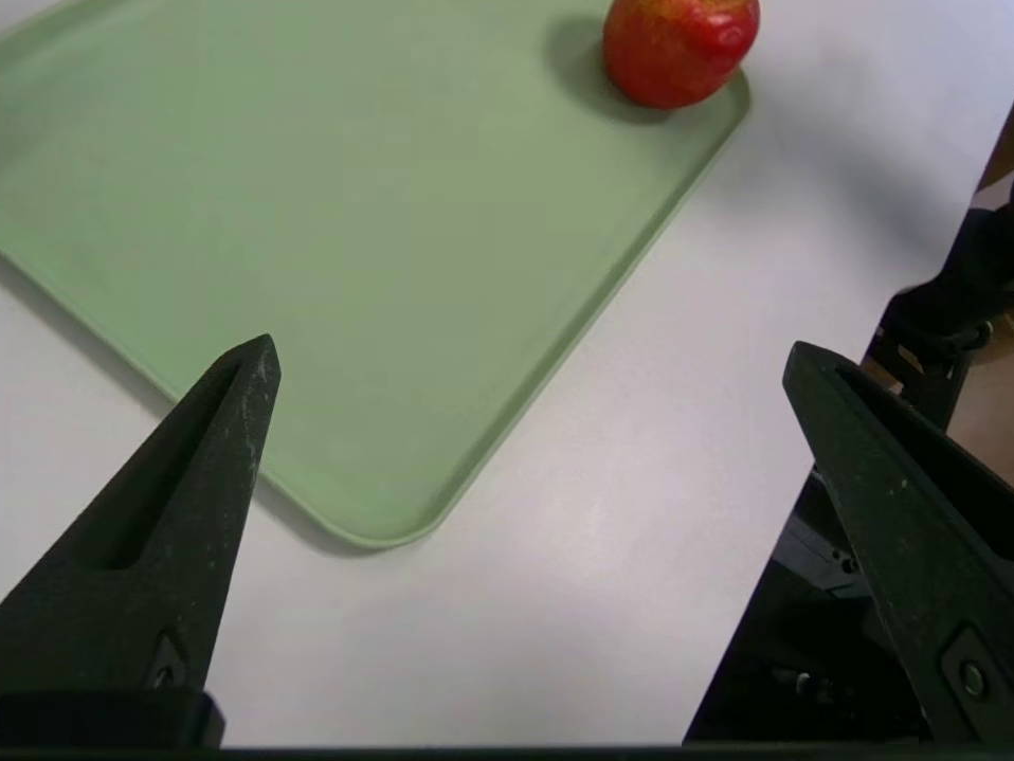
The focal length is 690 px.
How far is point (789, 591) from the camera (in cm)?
34.4
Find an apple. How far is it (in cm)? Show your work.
Location: (673, 39)
Edge pixels: (603, 53), (745, 53)
Apparent span = 745 - 603 = 142 px
True span ≈ 7.4 cm
Depth = focal length × true span / apparent span = 690 × 7.4 / 142 = 36.0 cm
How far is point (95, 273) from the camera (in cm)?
27.1
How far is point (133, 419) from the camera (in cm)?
26.0
